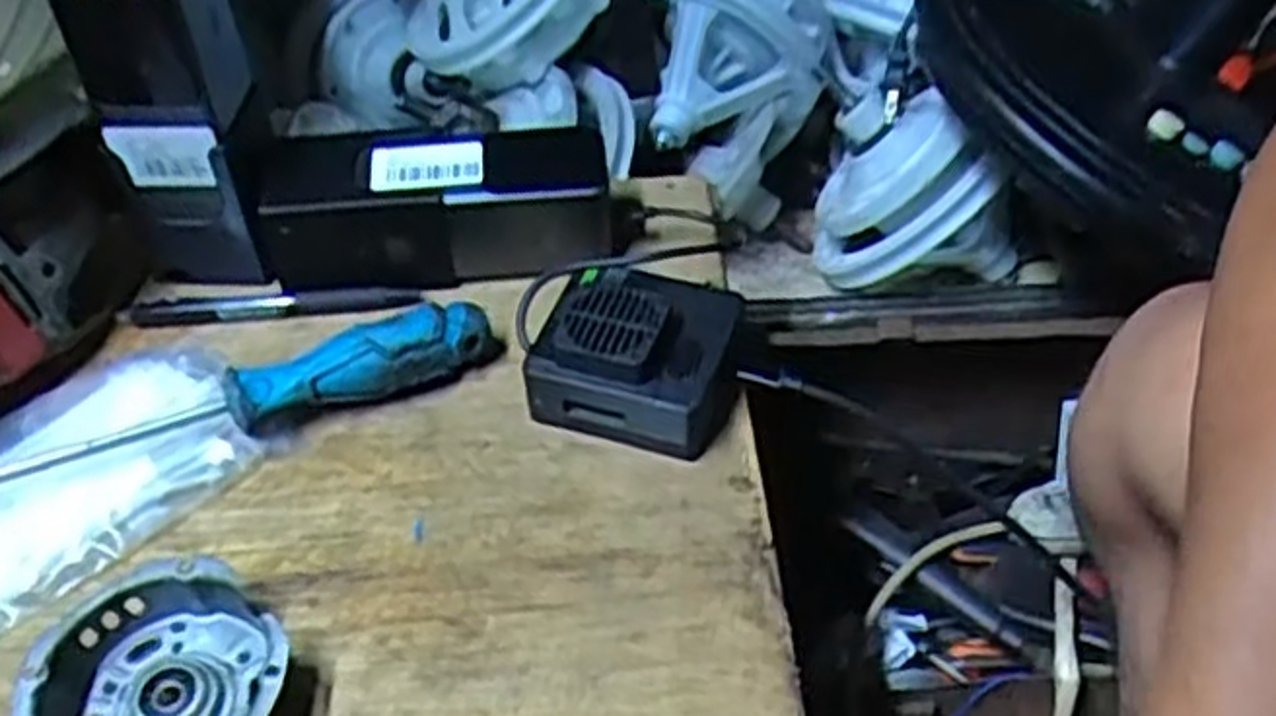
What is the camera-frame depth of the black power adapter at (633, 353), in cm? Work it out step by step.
Edge pixels: (527, 348), (734, 400)
True size across the line of sight ≈ 9.0 cm
Size in the image = √((734 − 527)² + (400 − 348)²) = 213 px
Focal length ≈ 1210 px
Depth = focal length × true size ÷ size in the image = 1210 × 9.0 ÷ 213 = 51.1 cm
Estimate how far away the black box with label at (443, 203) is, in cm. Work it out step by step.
Edge pixels: (256, 214), (611, 203)
True size across the line of sight ≈ 16.7 cm
Size in the image = √((611 − 256)² + (214 − 203)²) = 355 px
Depth = focal length × true size ÷ size in the image = 1210 × 16.7 ÷ 355 = 56.9 cm
